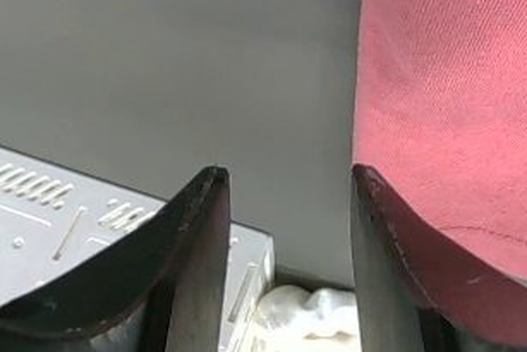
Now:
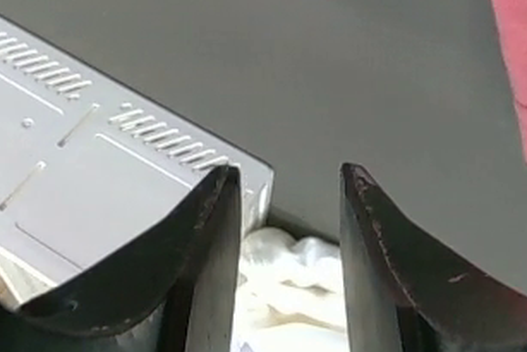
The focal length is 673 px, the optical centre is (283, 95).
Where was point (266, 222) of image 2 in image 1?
[276, 282]
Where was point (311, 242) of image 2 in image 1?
[324, 294]
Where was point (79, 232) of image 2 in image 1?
hidden
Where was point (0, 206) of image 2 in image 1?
hidden
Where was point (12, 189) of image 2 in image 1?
hidden
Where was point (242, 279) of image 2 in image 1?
[265, 342]
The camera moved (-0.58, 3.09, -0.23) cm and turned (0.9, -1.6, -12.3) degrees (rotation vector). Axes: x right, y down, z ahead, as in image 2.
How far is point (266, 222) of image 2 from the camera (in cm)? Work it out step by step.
Same point in image 1: (276, 282)
Lens distortion: small
Without the rotation = (276, 282) rotated by (-0.9, 1.6, 12.3) degrees = (254, 289)
Parallax in y = 289 − 222 = 67 px
Pixels from centre = 289 − 95 = 194 px
Depth = (focal length × move down − pixels from centre × move ahead) ÷ parallax = (673 × 3.09 − 194 × (-0.23)) ÷ 67 = (2079.57 − (-44.62)) ÷ 67 = 2124.19 ÷ 67 = 31.7 cm
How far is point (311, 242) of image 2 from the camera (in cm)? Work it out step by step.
Same point in image 1: (324, 294)
Lens distortion: small
Without the rotation = (324, 294) rotated by (-0.9, 1.6, 12.3) degrees = (298, 312)
Parallax in y = 312 − 242 = 70 px
Pixels from centre = 312 − 95 = 217 px
Depth = (focal length × move down − pixels from centre × move ahead) ÷ parallax = (673 × 3.09 − 217 × (-0.23)) ÷ 70 = (2079.57 − (-49.91)) ÷ 70 = 2129.48 ÷ 70 = 30.4 cm
